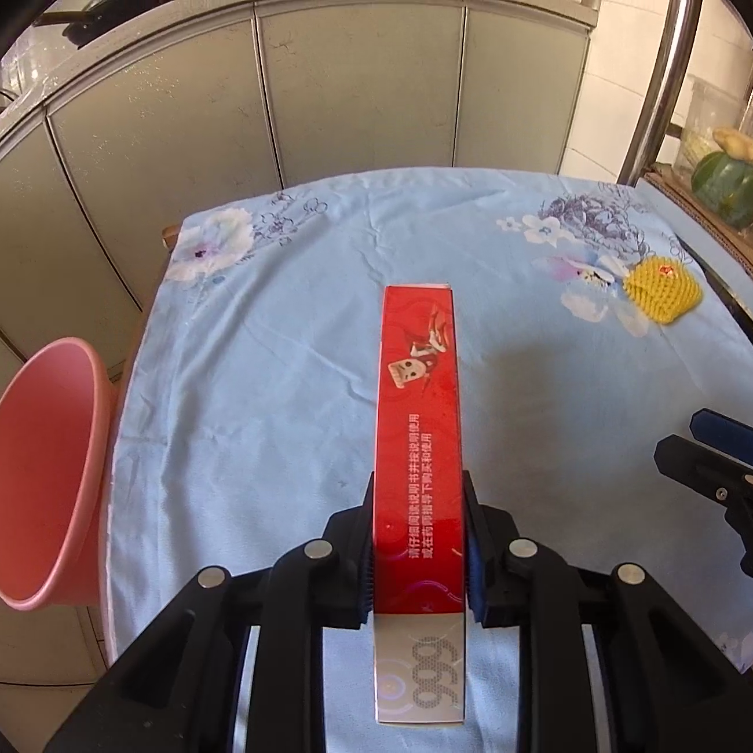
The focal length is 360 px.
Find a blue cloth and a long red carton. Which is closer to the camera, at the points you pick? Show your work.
Blue cloth: pixel (248, 421), depth ≈ 17.4 cm
Long red carton: pixel (419, 563), depth ≈ 8.6 cm
Depths: 8.6 < 17.4
Closer: long red carton
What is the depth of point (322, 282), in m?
0.226
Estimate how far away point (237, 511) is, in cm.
14.9
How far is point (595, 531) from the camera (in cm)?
15.1
